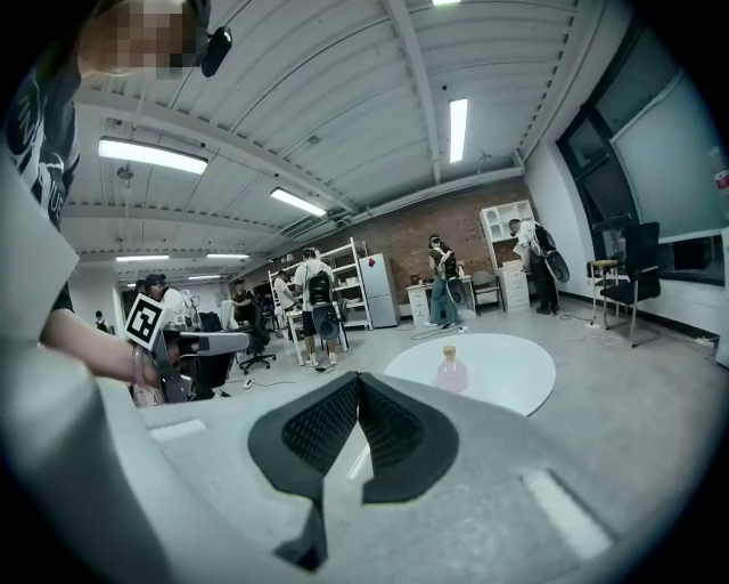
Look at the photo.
How far into the scene is the surface at (207, 228), counting from the camera? Give it in m. No need to be exact. Return JSON.
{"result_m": 2.9}

what depth is the surface at (422, 289) at
Give it in m. No need to be exact. Return JSON.
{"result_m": 3.1}

What's the as-the-crow-flies distance from the surface at (473, 249) to the surface at (502, 213)? Give it in m. No need to be exact. Return JSON.
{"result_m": 0.9}

Tell me the distance between the camera and the surface at (502, 213). Give it in m. No need to be exact. Return JSON.
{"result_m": 2.6}

Is the surface at (302, 226) at a shallower depth than the surface at (473, 249)? Return JSON.
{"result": false}

Give the depth of the surface at (493, 187) relative to the camera. Give it in m. No need to be exact. Return JSON.
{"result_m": 2.8}

At what distance from the camera does the surface at (498, 197) appear? Give it in m. No need to be exact. Return JSON.
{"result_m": 2.7}

I want to know how far the surface at (207, 228) is from the surface at (498, 197). Give it in m. No need to be exact. Return JSON.
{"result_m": 6.1}

